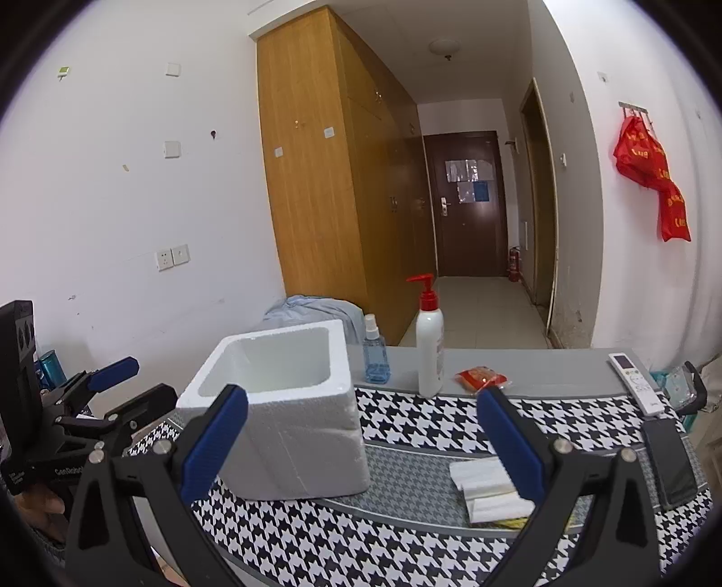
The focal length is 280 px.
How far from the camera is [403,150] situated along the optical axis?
2.337 m

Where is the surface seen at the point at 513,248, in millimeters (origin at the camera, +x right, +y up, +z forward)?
(2081, 810, 3314)

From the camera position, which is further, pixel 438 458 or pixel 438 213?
pixel 438 213

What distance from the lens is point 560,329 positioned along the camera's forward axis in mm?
1605

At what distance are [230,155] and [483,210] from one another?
320.8 cm

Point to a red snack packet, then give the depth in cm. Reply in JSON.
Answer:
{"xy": [482, 378], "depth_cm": 41.9}

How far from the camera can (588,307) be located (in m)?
1.107

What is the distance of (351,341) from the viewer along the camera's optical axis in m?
1.499

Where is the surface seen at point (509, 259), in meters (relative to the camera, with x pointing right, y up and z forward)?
(2.010, 0.651, 3.333)

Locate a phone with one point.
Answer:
[670, 461]

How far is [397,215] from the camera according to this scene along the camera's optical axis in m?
2.110

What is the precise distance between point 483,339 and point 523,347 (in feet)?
1.121

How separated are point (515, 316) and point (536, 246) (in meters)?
0.730

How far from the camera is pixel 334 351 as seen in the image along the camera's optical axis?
0.968 ft

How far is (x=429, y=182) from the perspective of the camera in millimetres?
3493

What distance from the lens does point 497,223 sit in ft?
10.917

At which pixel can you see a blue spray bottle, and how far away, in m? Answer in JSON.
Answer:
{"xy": [376, 357], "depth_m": 0.488}

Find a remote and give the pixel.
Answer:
(636, 383)

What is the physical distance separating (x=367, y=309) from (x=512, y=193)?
290.3 centimetres

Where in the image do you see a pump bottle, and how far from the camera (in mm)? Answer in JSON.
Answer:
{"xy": [430, 343], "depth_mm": 402}

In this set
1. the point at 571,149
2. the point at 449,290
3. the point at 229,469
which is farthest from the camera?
the point at 449,290

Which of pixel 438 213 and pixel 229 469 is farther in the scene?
pixel 438 213
